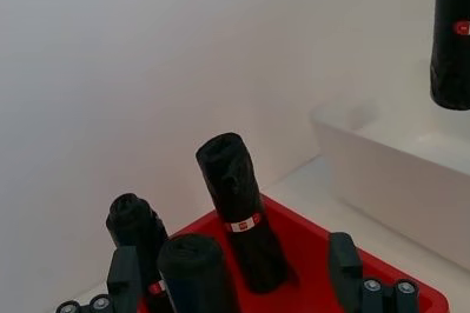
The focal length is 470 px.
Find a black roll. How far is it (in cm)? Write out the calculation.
Location: (199, 286)
Endpoints: (172, 304), (232, 286)
Size in pixels = sqrt((232 - 172)^2 + (304 - 286)^2) = 63 px
Real size: about 3.8 cm
Depth = focal length * real size / size in pixels = 470 * 3.8 / 63 = 28.3 cm
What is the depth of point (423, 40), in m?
0.738
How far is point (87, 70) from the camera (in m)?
0.490
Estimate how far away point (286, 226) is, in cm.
44.8
